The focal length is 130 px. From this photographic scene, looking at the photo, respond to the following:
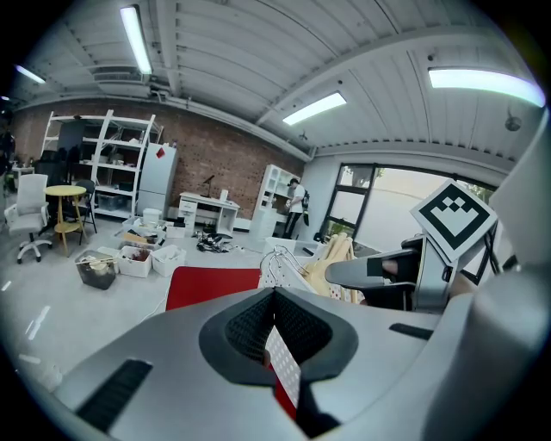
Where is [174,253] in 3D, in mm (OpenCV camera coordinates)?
(-1284, 376, 1417)

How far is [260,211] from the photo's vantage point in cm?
332.9

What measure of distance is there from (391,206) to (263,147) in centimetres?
339.6

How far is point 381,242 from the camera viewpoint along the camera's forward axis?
7.331 ft

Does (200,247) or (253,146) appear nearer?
(200,247)

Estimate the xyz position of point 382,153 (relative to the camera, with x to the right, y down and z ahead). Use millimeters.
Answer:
(2308, -1505, 2055)

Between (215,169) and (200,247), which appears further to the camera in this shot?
(215,169)

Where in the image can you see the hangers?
(331,258)

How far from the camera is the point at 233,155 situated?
2960 mm

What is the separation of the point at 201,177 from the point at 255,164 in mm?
1409

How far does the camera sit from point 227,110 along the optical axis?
254.0 centimetres

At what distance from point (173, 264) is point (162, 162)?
1899 millimetres

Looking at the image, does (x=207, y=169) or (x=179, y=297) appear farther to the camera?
(x=207, y=169)

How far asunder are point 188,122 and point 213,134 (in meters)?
0.670

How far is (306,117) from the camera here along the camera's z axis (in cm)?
180.2

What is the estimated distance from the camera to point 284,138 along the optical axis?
3349 millimetres

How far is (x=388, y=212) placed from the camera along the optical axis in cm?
216.8

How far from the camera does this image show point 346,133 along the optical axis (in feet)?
7.511
